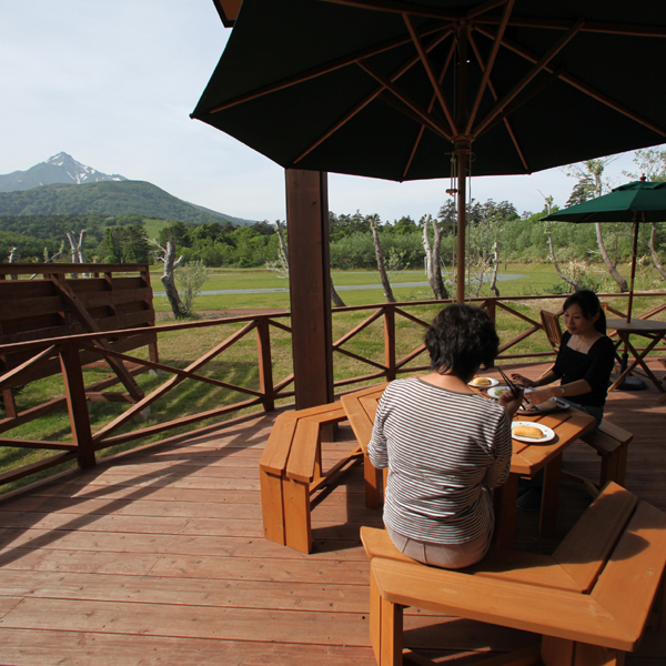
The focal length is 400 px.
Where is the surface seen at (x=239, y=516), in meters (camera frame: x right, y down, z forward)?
(-0.52, 1.02, 2.21)

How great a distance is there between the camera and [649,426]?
3.20 meters

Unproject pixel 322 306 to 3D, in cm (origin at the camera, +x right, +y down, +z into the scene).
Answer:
(-8, -20, 304)

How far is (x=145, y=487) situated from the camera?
2568 mm

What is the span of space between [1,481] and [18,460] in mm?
3900

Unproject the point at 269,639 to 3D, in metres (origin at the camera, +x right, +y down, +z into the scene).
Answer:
(-0.23, 1.11, 1.44)

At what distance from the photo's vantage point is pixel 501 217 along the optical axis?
1980 centimetres

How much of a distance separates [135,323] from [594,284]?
1753 centimetres

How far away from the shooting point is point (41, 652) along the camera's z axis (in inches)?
56.2

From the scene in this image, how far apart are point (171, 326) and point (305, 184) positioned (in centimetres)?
158

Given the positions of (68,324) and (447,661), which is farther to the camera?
(68,324)

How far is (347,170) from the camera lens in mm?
2623

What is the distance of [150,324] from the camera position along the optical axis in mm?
8047

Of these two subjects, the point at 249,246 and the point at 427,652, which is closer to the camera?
the point at 427,652

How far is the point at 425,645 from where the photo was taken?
142cm

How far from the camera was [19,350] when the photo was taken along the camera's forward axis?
8.20ft

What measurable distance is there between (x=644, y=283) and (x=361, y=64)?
848 inches

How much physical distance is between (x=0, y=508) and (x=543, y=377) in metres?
3.29

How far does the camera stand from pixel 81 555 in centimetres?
194

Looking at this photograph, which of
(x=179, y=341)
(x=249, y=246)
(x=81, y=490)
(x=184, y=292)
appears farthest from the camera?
(x=249, y=246)

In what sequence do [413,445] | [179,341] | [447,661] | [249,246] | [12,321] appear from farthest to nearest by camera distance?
[249,246], [179,341], [12,321], [447,661], [413,445]

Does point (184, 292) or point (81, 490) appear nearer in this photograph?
point (81, 490)

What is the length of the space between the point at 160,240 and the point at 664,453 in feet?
192
